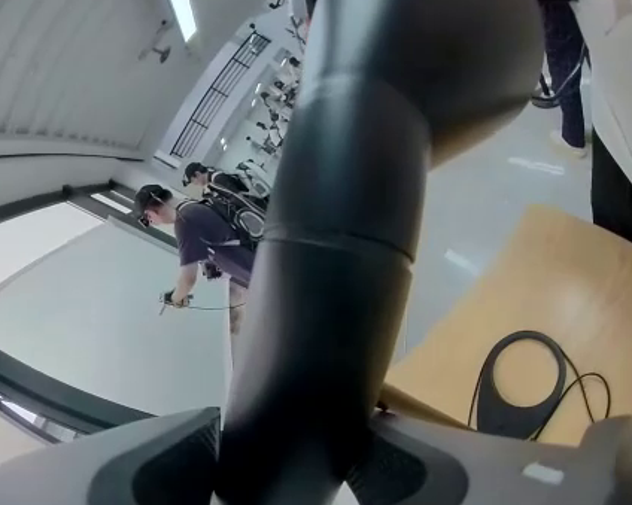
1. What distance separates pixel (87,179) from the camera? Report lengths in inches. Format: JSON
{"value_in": 64.2}
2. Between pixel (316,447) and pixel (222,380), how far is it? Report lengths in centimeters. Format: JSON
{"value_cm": 117.0}
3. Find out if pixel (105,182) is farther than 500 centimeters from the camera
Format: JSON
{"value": false}
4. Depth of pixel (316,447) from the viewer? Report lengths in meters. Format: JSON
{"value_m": 0.062}
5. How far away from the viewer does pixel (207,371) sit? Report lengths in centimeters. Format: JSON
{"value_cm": 94.3}
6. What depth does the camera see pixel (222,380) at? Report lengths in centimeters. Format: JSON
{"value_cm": 96.0}
